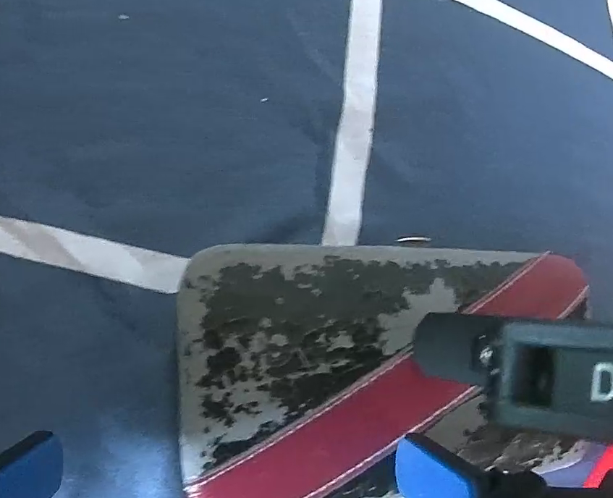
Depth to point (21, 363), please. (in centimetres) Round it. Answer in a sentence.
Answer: Point (21, 363) sits about 14 cm away.
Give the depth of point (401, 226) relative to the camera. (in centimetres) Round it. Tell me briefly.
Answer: Approximately 19 cm.
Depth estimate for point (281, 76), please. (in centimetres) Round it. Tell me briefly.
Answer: Close to 18 cm.
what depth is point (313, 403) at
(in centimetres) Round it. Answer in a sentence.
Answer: The camera is 15 cm from point (313, 403).
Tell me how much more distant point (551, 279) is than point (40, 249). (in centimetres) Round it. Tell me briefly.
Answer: by 3 cm
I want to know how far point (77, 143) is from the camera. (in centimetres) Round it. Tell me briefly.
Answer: Maybe 16 cm.
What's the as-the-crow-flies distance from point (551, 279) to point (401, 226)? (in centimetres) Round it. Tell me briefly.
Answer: Best guess: 6 cm.
